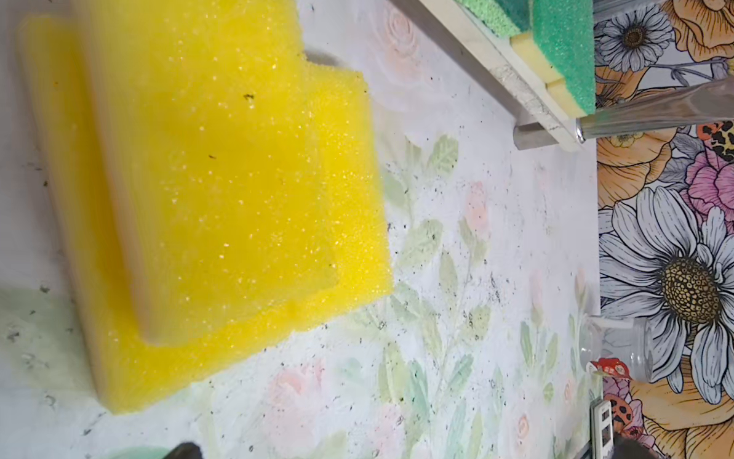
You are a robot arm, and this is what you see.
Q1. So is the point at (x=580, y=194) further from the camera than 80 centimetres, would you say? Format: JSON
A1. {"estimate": false}

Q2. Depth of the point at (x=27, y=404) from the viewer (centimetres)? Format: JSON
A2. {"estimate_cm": 13.9}

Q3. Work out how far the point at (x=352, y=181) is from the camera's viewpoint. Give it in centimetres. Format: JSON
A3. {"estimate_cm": 21.4}

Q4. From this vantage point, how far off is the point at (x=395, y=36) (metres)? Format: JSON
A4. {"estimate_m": 0.282}

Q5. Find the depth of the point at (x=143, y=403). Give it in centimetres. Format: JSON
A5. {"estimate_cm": 14.4}

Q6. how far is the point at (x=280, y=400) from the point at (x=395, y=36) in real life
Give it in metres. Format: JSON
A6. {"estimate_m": 0.222}

